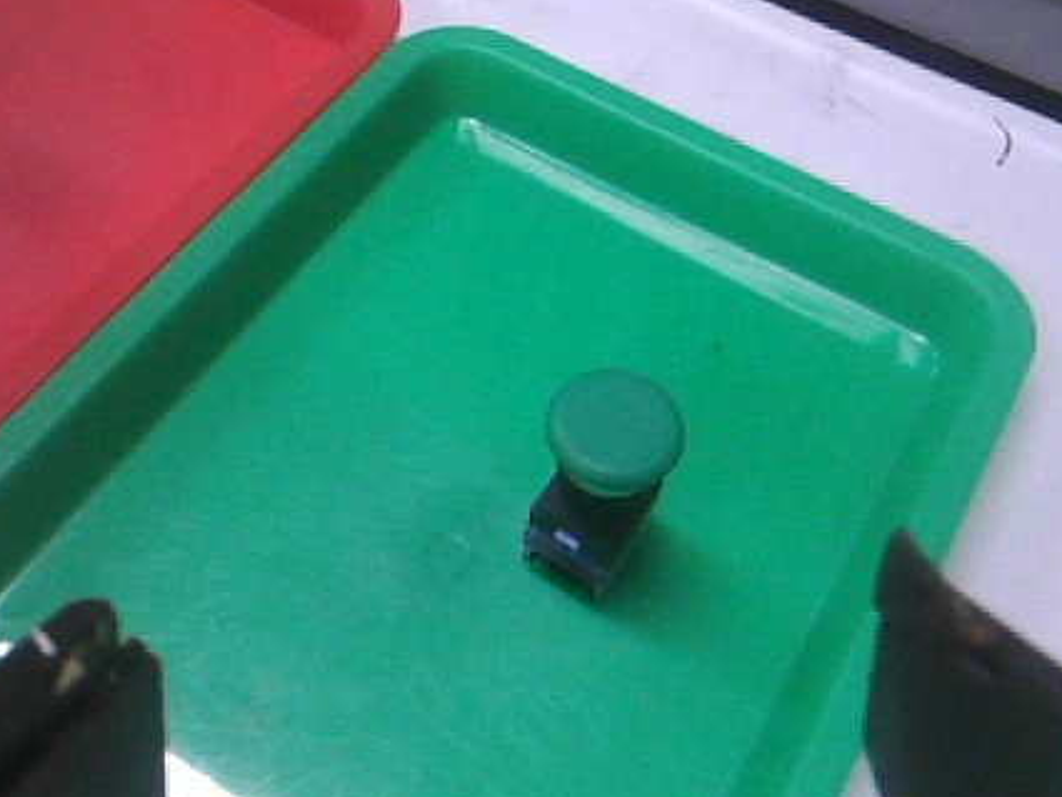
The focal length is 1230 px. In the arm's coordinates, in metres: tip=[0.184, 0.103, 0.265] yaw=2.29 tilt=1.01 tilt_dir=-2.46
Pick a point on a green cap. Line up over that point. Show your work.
Green cap: at (615, 428)
Going straight down, the gripper lands: below the image
Error right in the image ≈ 0.040 m
Error up in the image ≈ 0.139 m
Image right, in the arm's axes = (cos(yaw), sin(yaw)) = (cos(2.29), sin(2.29)) = (-0.659, 0.752)
Image up, in the arm's axes = (-sin(yaw), cos(yaw)) = (-0.752, -0.659)
Move = error right · image right + error up · image up = 0.040 · (-0.659, 0.752) + 0.139 · (-0.752, -0.659) = (-0.131, -0.062) m
New position = tip + move = (0.184, 0.103) + (-0.131, -0.062) = (0.053, 0.041) m
Distance to move = √((-0.131)² + (-0.062)²) = 0.145 m
Lined up to begin with (within 0.02 m)? 0.145 ≥ 0.02, so no
